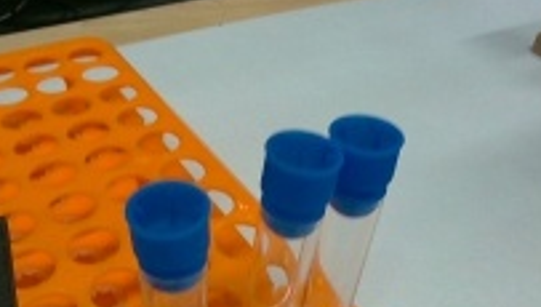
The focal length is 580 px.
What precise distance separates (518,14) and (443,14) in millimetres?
67

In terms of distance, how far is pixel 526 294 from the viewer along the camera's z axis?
25.3 centimetres

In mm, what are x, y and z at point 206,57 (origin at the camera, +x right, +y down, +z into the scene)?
(-45, -66, 413)

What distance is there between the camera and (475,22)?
494 millimetres

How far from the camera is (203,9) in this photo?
1.729 ft

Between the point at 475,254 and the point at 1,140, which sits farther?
the point at 475,254

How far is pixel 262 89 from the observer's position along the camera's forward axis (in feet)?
1.254

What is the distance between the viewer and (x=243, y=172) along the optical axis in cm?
30.9

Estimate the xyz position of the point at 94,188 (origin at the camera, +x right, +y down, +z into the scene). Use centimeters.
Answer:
(-6.7, 1.3, 21.6)

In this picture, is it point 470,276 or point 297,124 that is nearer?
point 470,276

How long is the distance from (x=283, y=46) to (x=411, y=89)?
99 millimetres

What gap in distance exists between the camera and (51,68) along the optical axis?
29.8cm

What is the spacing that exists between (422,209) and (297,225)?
187 mm

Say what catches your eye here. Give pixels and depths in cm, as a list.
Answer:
- orange rack (11, 166): 22.3 cm

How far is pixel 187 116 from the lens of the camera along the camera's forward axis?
1.149 feet

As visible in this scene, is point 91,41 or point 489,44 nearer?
point 91,41

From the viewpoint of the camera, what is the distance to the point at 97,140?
242 mm

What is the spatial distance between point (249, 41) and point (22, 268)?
0.287 m
